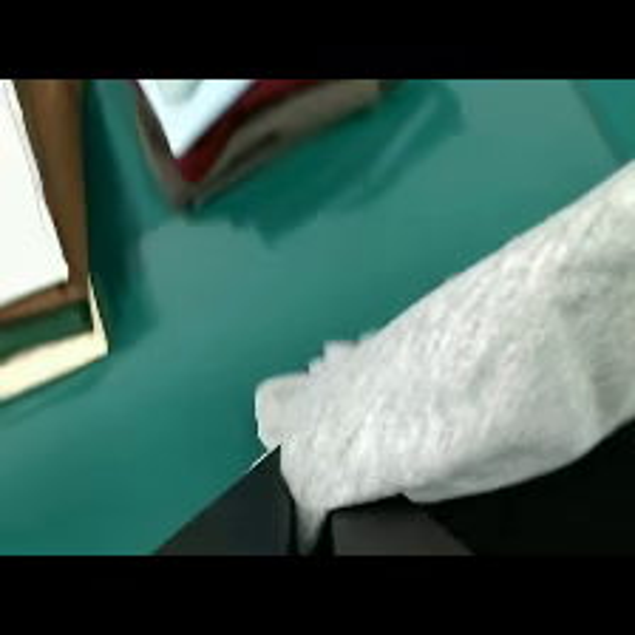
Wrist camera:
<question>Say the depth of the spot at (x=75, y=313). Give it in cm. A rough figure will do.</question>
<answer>47 centimeters</answer>
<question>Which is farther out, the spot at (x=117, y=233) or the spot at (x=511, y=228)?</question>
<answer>The spot at (x=117, y=233)</answer>
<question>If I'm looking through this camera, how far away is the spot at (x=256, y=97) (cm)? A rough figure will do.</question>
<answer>44 centimeters</answer>
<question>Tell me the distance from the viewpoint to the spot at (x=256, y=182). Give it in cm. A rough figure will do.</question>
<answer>50 centimeters</answer>
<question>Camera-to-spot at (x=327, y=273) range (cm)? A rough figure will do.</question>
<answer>46 centimeters</answer>
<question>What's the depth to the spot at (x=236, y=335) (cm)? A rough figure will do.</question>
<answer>47 centimeters</answer>
